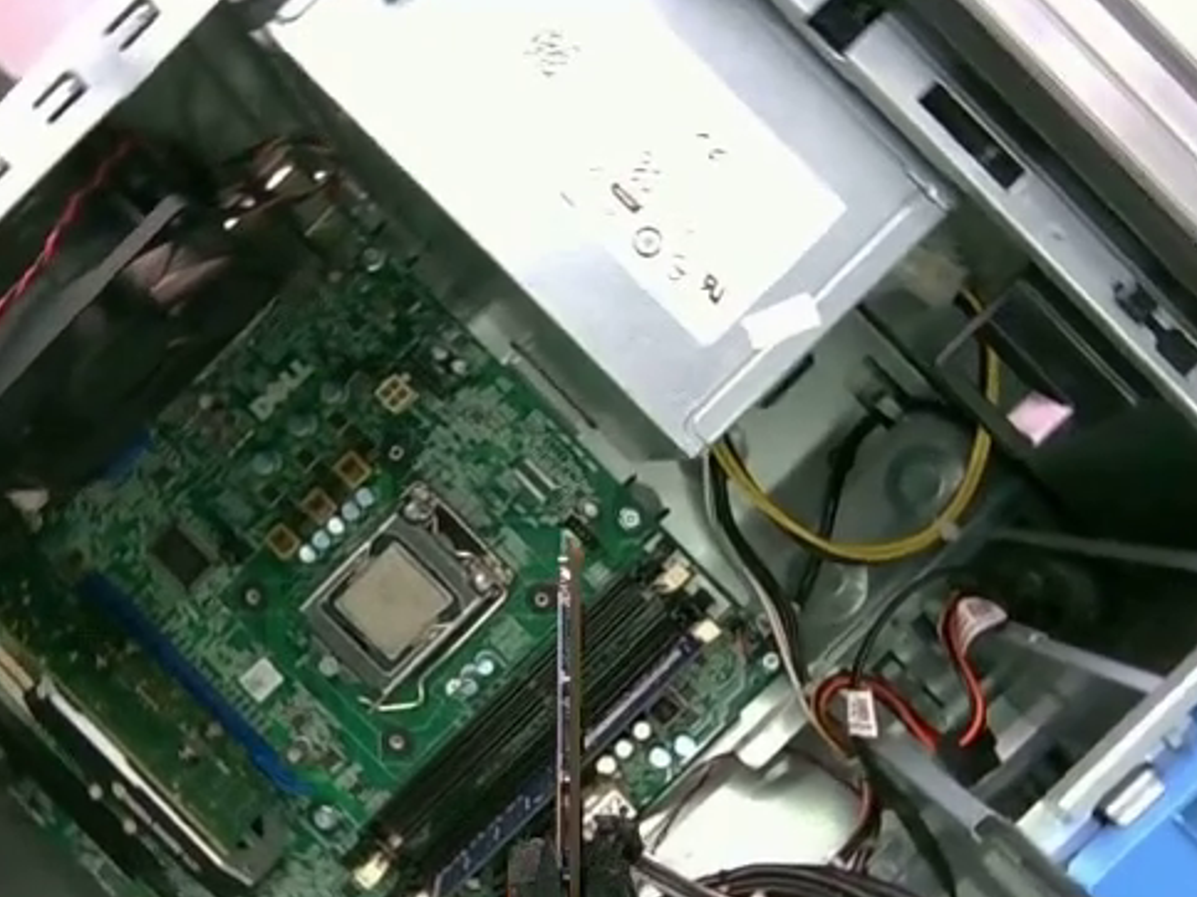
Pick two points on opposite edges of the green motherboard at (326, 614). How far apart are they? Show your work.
Actual size ≈ 24.4 cm
Edges: (43, 825), (570, 434)
Apparent size = √((570 − 43)² + (825 − 434)²) = 656 px
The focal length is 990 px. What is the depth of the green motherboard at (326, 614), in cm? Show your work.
Distance from the camera = focal length × actual size ÷ apparent size = 990 × 24.4 ÷ 656 = 36.8 cm
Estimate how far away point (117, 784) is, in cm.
29.2
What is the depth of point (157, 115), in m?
0.23
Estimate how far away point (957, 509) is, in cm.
30.0
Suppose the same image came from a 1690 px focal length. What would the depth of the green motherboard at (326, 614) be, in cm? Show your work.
Distance from the camera = focal length × actual size ÷ apparent size = 1690 × 24.4 ÷ 656 = 62.9 cm
